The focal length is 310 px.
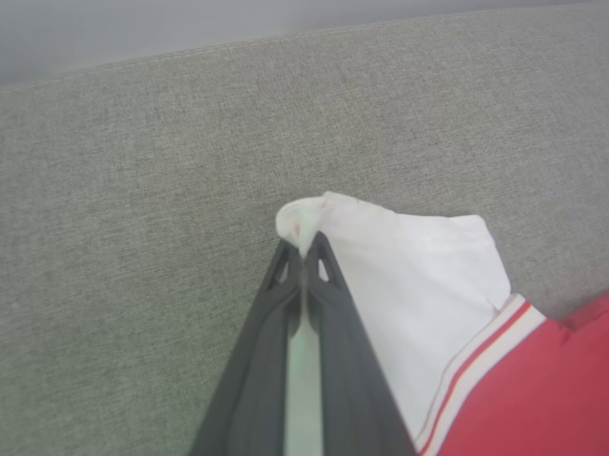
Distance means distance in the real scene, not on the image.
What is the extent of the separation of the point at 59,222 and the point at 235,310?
0.304ft

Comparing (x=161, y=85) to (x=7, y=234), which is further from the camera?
(x=161, y=85)

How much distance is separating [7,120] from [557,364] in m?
0.316

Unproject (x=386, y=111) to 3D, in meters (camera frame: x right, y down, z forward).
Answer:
(0.049, -0.069, 0.181)

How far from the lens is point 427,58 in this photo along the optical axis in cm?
19.5

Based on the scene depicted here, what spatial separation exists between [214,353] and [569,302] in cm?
20.0

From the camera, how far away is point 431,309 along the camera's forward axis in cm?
15.5

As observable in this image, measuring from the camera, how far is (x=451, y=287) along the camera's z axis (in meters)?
0.158

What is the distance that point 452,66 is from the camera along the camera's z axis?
19.6 centimetres

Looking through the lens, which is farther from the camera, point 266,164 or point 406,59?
point 406,59

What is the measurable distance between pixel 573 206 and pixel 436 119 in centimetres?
10.5

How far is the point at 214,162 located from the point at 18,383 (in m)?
0.131

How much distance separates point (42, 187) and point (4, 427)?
0.107m

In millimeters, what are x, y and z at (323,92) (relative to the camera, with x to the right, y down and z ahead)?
(11, -80, 179)

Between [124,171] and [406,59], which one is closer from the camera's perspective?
[124,171]

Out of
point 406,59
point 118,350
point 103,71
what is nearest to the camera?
point 118,350

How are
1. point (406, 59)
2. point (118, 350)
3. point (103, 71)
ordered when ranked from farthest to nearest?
point (406, 59) → point (103, 71) → point (118, 350)

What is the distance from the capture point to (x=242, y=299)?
15.2 centimetres

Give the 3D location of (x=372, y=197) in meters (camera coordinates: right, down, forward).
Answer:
(0.037, -0.017, 0.168)

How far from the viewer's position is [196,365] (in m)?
0.145

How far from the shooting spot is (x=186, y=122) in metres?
0.166

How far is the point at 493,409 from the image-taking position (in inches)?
5.95

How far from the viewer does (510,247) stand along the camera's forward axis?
0.174 m
